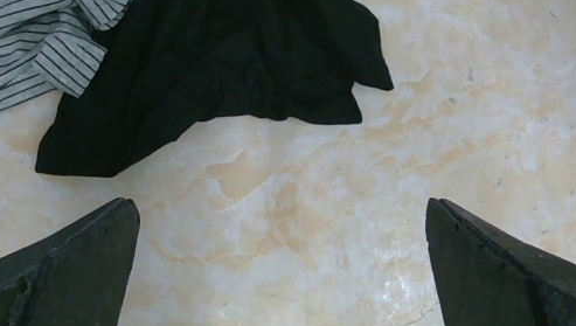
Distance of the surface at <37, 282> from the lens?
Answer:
9.1 centimetres.
